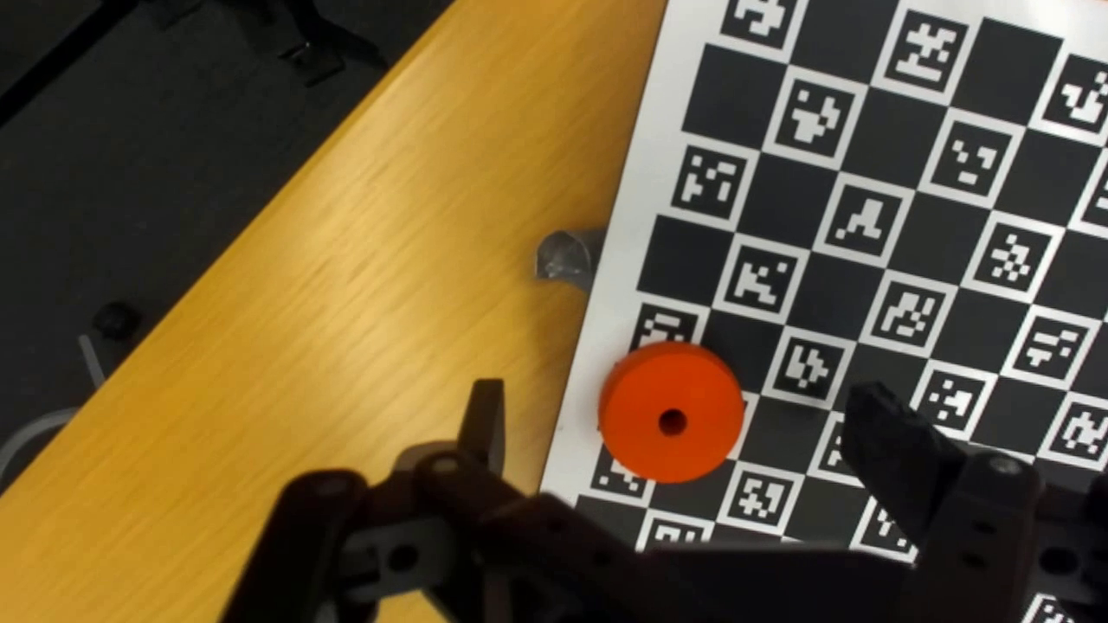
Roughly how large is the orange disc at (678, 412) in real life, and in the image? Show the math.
Actual size ≈ 3.6 cm
Edges: (599, 412), (743, 412)
Size in pixels = 743 - 599 = 144 px
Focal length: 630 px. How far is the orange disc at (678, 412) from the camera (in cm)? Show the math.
Depth = focal length · actual size / size in pixels = 630 · 3.6 / 144 = 15.8 cm
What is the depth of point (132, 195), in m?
1.273
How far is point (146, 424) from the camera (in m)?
0.204
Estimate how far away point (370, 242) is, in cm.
18.4
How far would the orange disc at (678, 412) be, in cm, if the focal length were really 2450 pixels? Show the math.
Depth = focal length · actual size / size in pixels = 2450 · 3.6 / 144 = 61.2 cm
